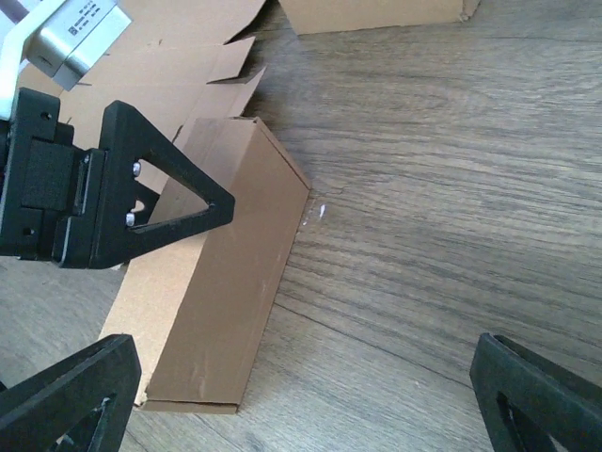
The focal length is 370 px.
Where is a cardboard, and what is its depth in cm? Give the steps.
Position in the image: (310, 16)
Edges: (288, 17), (469, 17)
Size in the image = 469 - 288 = 181 px
True size ≈ 18.1 cm
Depth = focal length · true size / size in the image = 370 · 18.1 / 181 = 37.0 cm
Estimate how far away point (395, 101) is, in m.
0.314
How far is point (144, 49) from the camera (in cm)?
54.2
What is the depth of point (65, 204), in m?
0.145
